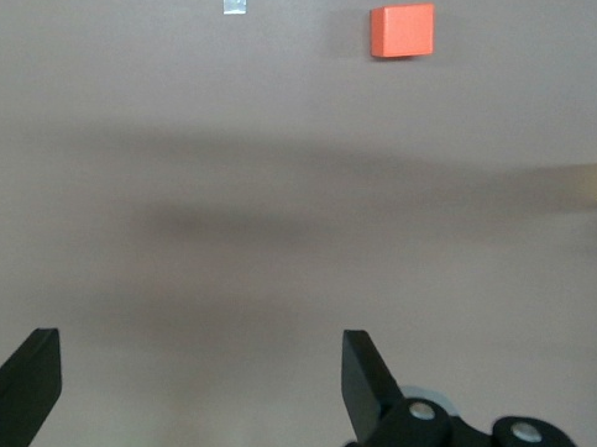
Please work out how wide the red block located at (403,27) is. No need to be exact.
6cm.
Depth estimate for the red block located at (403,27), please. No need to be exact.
47cm.
